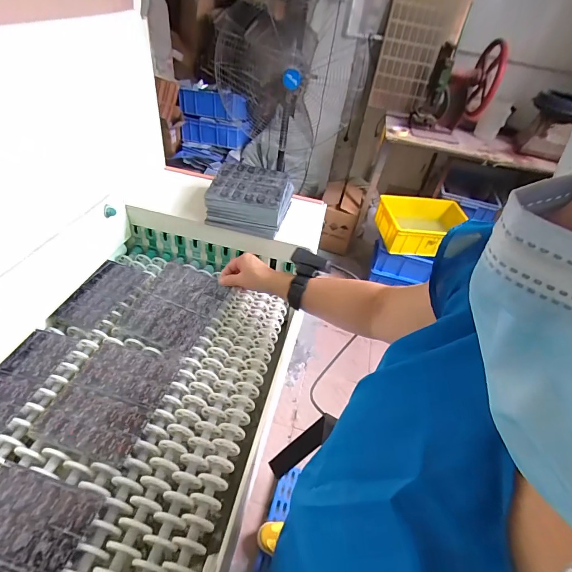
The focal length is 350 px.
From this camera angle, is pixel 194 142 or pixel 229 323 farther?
pixel 194 142

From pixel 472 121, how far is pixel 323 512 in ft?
6.941

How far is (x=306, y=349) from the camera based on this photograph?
1.825 metres

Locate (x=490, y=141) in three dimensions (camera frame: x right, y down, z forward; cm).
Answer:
(109.1, -76.9, 184.9)

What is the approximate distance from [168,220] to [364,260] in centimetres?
176.1

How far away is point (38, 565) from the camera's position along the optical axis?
1.229ft

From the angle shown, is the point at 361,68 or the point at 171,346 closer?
the point at 171,346

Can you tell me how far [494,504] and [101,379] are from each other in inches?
21.15

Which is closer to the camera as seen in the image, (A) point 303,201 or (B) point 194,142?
(A) point 303,201

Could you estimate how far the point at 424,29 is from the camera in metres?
1.873

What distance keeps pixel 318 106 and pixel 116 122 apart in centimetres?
131.8

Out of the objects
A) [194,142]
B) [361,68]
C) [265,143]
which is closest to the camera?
[361,68]

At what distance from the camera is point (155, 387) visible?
542 millimetres

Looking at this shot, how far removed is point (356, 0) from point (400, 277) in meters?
1.519

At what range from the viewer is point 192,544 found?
412mm

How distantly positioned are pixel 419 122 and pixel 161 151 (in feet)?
4.990

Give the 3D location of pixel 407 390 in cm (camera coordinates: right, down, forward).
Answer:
(8.7, 7.4, 24.8)

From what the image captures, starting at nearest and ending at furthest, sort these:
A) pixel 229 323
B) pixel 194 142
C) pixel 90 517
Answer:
pixel 90 517 < pixel 229 323 < pixel 194 142

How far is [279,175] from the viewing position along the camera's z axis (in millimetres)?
784

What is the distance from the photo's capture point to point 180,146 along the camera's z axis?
2.647 meters

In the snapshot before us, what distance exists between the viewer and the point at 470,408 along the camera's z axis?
20.7cm

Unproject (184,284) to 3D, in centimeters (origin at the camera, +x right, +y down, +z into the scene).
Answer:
(-20.1, -0.3, 68.4)

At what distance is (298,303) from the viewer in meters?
0.611
